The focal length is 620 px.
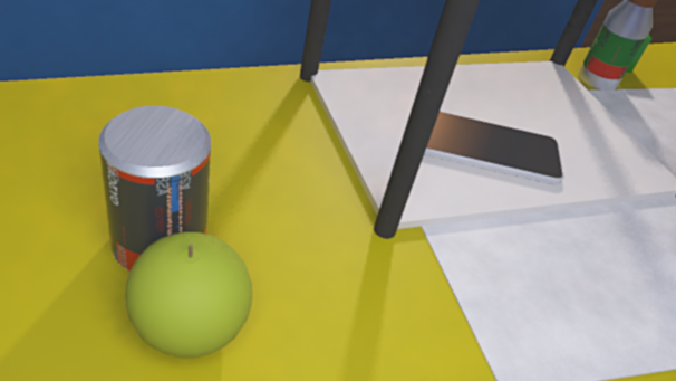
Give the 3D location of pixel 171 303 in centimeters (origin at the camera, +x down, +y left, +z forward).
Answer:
(6.8, 10.0, 36.5)

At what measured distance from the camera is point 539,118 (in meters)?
0.695

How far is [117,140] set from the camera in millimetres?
398

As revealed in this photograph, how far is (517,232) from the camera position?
565 mm

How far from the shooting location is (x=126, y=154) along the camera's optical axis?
1.276 ft

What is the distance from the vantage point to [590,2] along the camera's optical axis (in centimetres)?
73.9

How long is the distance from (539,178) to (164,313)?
0.392 m

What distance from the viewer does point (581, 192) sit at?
2.004 ft

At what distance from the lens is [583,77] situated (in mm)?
788

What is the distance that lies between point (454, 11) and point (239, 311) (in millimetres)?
230

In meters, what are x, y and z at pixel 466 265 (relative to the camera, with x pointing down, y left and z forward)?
(0.063, -0.107, 0.524)

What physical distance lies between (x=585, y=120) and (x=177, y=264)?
51.4 cm

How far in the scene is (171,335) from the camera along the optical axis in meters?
0.369

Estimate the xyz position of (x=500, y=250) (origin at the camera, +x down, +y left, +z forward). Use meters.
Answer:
(0.052, -0.139, 0.544)

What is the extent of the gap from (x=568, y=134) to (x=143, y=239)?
1.539 feet

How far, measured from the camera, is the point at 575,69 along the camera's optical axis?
2.666ft

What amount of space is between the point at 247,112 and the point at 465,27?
287 millimetres

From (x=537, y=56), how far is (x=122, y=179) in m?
0.608
